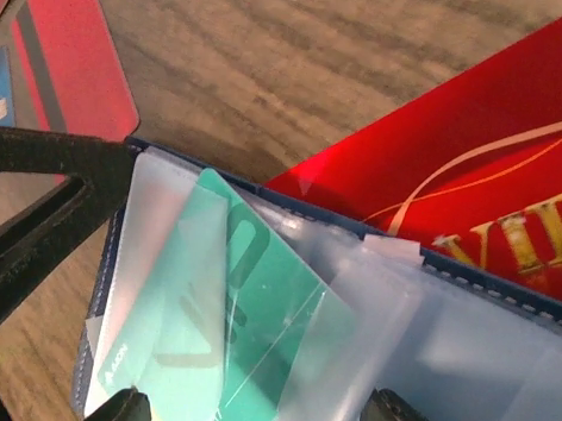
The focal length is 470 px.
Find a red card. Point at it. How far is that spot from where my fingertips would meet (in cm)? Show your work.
Where the fingertips would meet: at (255, 417), depth ≈ 9.5 cm
Red card: at (497, 169), depth ≈ 8.8 cm
Forward = object depth - fingertip depth = 8.8 - 9.5 = -0.7 cm
Right of the fingertips ≈ 4.6 cm
Down from the fingertips ≈ -5.0 cm
Straight-line distance = √(forward² + right² + down²) = √((-0.7)² + 4.6² + (-5.0)²) = 6.8 cm
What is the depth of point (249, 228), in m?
0.11
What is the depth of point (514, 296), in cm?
8.5
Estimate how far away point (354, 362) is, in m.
0.10
